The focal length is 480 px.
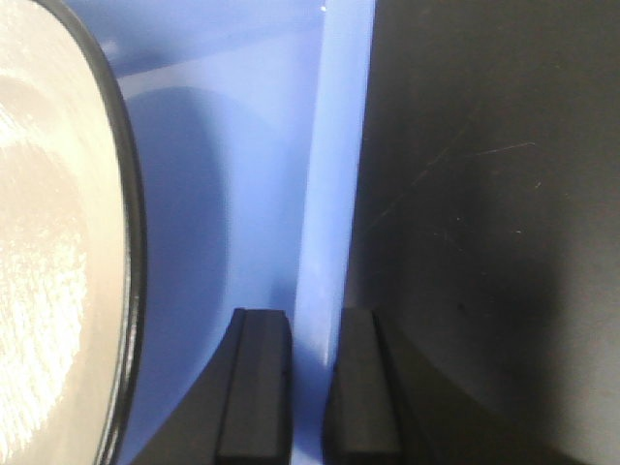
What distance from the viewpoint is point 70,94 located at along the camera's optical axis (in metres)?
0.139

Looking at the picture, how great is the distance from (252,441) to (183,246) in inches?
4.98

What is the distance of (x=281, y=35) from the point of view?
0.178 metres

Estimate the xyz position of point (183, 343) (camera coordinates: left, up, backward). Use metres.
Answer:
(0.046, -0.046, -0.179)

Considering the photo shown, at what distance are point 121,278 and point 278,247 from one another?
0.214 ft

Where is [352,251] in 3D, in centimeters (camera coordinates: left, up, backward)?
(-1.8, -1.3, -19.8)

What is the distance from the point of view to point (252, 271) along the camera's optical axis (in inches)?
6.92

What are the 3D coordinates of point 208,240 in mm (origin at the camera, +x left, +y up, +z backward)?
(38, -8, -184)

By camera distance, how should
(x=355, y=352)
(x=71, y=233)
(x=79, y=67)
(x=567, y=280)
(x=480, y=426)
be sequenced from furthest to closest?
(x=567, y=280)
(x=71, y=233)
(x=79, y=67)
(x=355, y=352)
(x=480, y=426)

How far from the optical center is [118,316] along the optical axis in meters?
0.122

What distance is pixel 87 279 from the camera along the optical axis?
0.517ft

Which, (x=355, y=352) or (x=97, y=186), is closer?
(x=355, y=352)

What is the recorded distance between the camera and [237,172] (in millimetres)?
183

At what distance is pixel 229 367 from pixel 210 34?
145 millimetres

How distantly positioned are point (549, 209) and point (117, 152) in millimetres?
230

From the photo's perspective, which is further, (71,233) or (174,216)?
(174,216)

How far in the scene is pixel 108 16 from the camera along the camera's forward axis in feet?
0.646

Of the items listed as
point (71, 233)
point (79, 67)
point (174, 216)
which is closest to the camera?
point (79, 67)

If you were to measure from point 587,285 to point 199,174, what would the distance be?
22.0 cm

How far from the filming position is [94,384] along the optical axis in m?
0.130

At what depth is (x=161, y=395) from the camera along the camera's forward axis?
174mm

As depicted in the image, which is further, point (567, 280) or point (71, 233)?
point (567, 280)

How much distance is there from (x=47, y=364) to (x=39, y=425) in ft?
0.061
